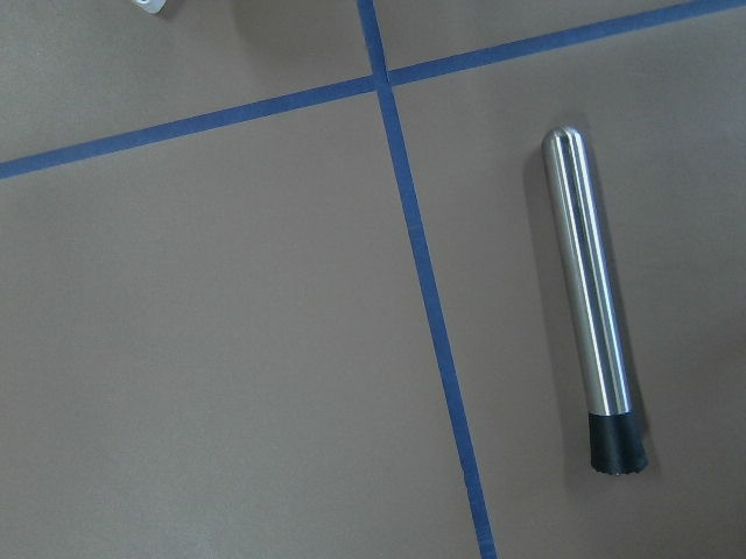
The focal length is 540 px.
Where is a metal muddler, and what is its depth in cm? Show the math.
Pixel: (618, 453)
Edge pixels: (554, 130), (621, 473)
Span in the image = sqrt((621 - 554)^2 + (473 - 130)^2) = 349 px
Physical span: about 21.0 cm
Distance = focal length * physical span / span in the image = 540 * 21.0 / 349 = 32.5 cm
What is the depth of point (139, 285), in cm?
34.5
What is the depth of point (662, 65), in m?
0.335
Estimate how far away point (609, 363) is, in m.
0.326
